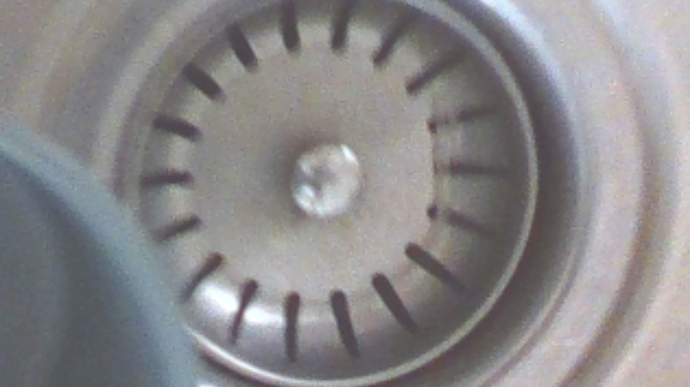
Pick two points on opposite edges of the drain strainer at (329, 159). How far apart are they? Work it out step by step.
True span ≈ 7.6 cm
Endpoints: (254, 8), (429, 360)
Span in pixels = sqrt((429 - 254)^2 + (360 - 8)^2) = 393 px
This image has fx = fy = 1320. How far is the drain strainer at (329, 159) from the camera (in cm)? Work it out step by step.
Depth = focal length * true span / span in pixels = 1320 * 7.6 / 393 = 25.5 cm
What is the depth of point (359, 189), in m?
0.244
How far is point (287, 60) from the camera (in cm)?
23.7
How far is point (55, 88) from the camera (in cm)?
23.5
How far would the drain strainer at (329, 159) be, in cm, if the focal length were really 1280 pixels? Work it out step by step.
Depth = focal length * true span / span in pixels = 1280 * 7.6 / 393 = 24.8 cm
